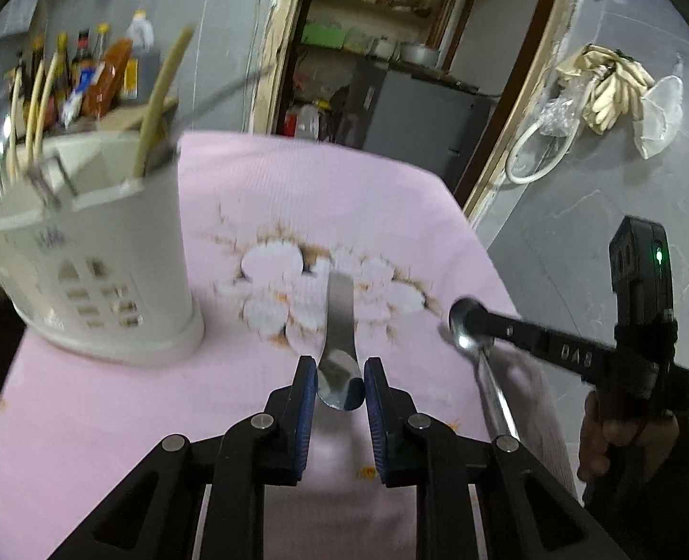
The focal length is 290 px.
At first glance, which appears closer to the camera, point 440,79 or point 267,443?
point 267,443

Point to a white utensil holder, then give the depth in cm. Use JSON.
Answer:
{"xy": [105, 254], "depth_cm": 9.1}

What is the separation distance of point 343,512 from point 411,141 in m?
1.21

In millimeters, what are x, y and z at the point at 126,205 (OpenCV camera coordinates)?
(-78, -28, 82)

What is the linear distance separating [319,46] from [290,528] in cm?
200.3

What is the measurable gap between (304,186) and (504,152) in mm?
738

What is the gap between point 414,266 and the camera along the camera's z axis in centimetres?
29.5

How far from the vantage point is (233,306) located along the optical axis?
0.664ft

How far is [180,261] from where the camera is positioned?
136 mm

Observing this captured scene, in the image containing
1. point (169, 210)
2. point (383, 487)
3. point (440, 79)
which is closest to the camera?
point (169, 210)

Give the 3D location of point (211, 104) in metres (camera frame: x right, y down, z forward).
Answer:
(-0.335, -0.452, 0.592)

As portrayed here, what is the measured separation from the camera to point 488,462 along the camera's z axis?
0.06 m

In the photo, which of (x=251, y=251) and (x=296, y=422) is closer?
(x=296, y=422)

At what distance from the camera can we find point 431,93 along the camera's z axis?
3.032 ft

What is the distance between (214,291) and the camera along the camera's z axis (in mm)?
208

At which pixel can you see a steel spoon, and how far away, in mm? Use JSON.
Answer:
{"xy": [339, 311], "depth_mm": 217}

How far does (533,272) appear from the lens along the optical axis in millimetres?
763

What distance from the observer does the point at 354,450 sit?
0.15 m

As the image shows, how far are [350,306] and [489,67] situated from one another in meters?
1.44

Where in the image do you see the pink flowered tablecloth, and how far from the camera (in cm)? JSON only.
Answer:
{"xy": [344, 196], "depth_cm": 34.7}
